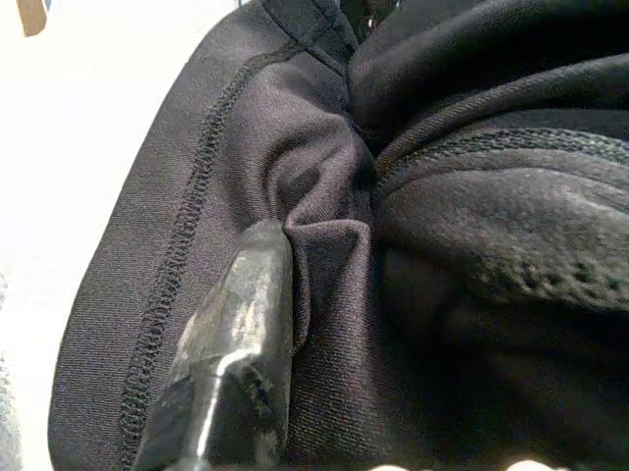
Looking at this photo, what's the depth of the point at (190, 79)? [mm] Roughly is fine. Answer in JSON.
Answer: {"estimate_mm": 120}
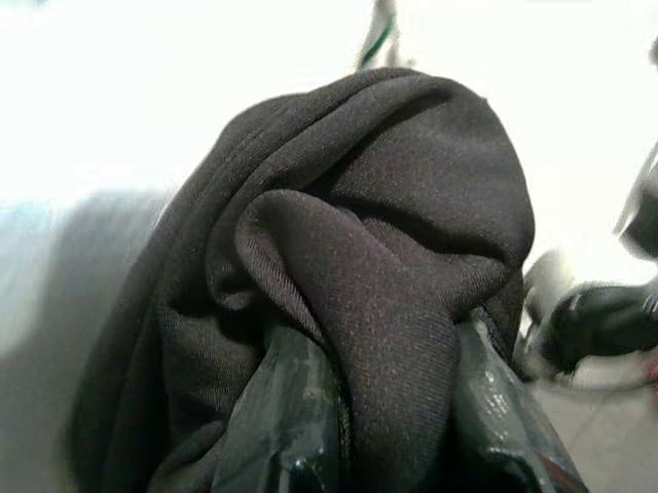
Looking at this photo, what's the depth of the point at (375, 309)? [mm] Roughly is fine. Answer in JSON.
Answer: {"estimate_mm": 63}
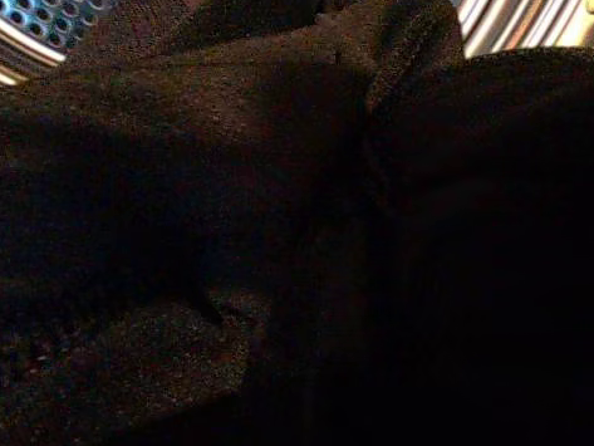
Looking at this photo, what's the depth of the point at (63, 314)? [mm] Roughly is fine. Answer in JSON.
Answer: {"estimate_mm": 68}
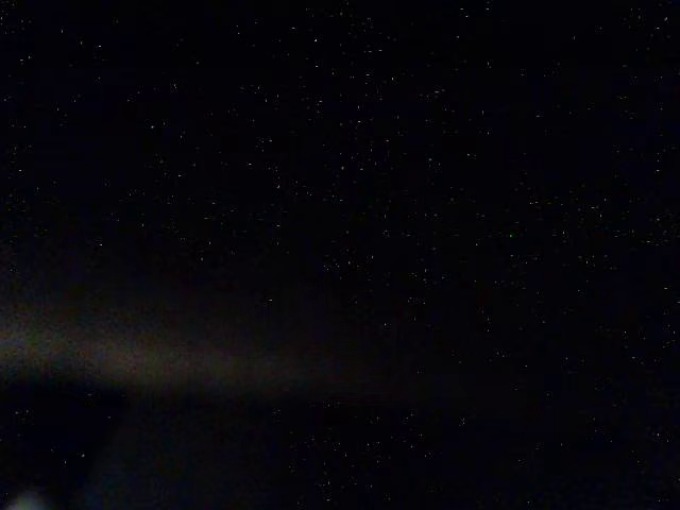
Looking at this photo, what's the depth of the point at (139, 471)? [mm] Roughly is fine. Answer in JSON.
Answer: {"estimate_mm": 89}
